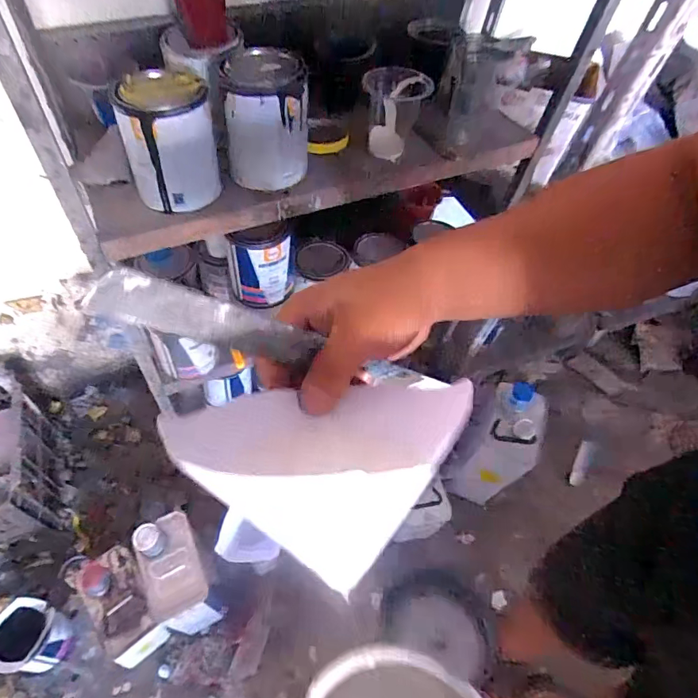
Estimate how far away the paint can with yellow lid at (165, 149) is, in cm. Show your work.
Opposite edges: (155, 68), (177, 213)
True size ~ 17.4 cm
Size in the image = sqrt((177 - 155)**2 + (213 - 68)**2) = 147 px
Focal length ~ 450 px
Distance = focal length * true size / size in the image = 450 * 17.4 / 147 = 53.3 cm
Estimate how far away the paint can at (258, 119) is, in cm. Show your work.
Opposite edges: (262, 47), (268, 192)
True size ~ 17.8 cm
Size in the image = sqrt((268 - 262)**2 + (192 - 47)**2) = 145 px
Distance = focal length * true size / size in the image = 450 * 17.8 / 145 = 55.2 cm
